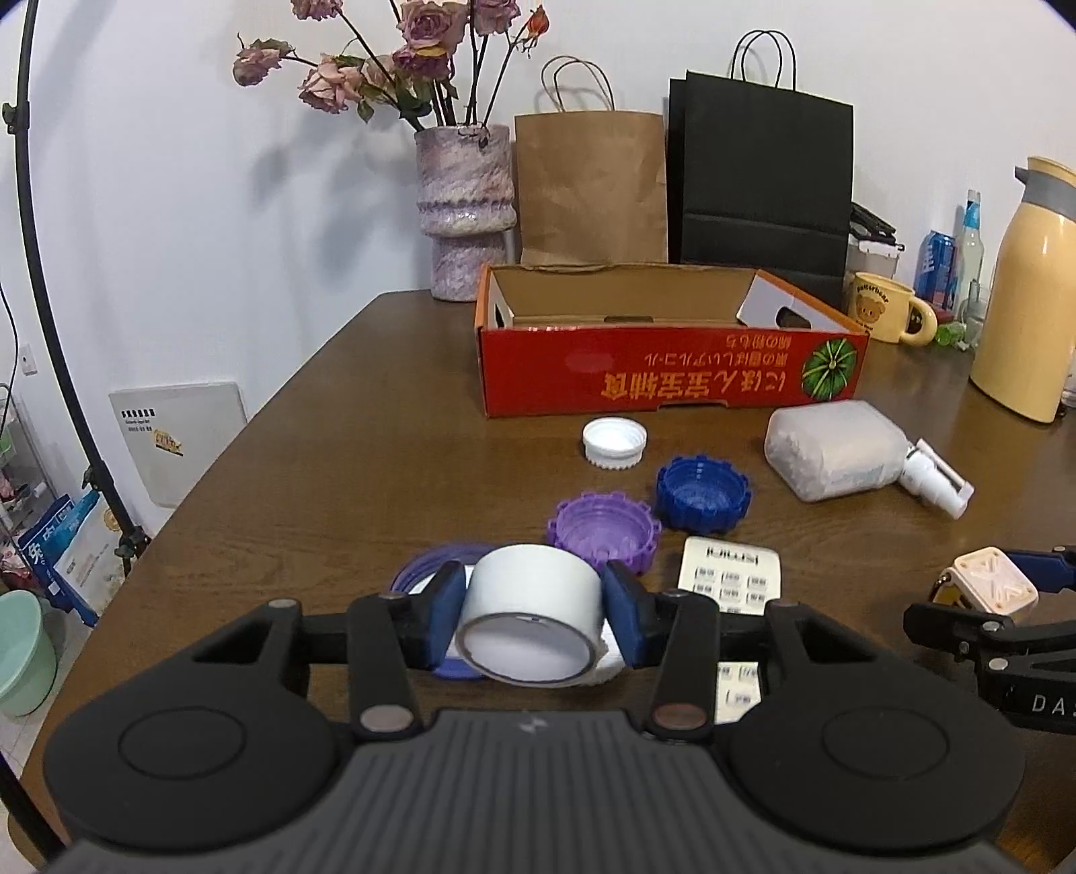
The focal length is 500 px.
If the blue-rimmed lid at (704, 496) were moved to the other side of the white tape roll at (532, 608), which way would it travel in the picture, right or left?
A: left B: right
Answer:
A
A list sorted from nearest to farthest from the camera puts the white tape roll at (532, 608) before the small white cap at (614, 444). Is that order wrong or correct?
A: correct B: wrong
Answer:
A
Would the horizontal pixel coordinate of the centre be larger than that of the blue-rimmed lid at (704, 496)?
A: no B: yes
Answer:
A
